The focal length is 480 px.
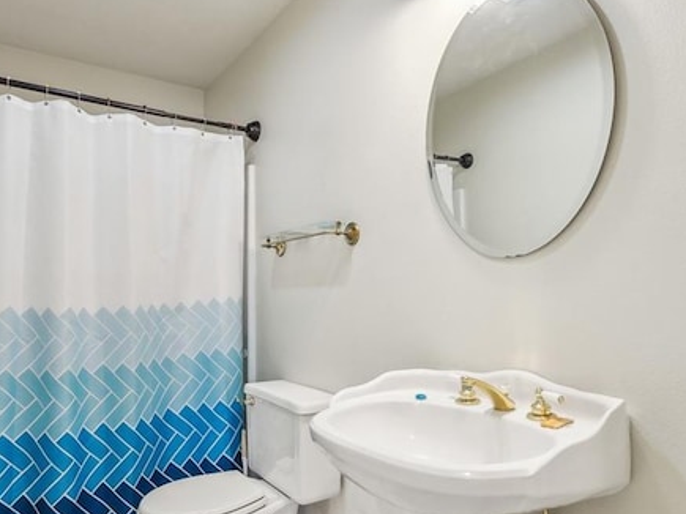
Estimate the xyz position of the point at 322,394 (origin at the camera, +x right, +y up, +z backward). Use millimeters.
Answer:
(-77, -518, -1784)

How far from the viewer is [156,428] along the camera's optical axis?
1.99 m

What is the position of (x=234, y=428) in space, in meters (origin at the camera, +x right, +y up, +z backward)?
(-0.49, -0.77, -2.14)

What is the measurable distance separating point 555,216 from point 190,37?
201 centimetres

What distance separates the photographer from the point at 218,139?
224 cm

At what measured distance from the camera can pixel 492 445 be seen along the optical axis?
1.07 metres

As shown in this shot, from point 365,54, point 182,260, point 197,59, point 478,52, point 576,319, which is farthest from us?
point 197,59

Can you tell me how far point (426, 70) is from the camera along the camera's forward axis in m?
1.45

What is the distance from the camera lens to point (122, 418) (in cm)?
192

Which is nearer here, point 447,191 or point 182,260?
point 447,191

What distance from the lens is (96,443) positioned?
186cm

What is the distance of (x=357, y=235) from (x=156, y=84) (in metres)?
1.83

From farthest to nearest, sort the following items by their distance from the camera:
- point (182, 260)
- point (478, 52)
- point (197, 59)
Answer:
point (197, 59), point (182, 260), point (478, 52)

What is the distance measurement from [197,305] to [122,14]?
1324 mm

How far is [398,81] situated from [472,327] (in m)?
0.81

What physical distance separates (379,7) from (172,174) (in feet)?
3.60

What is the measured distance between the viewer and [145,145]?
2.08 meters

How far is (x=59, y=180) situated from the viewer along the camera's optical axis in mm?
1880

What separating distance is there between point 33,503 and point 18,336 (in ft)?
2.06

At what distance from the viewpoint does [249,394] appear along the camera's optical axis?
6.42ft

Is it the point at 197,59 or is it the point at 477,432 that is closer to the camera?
the point at 477,432

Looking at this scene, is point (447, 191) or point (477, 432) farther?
point (447, 191)

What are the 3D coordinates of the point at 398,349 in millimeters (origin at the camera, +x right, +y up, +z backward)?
(173, -292, -1507)
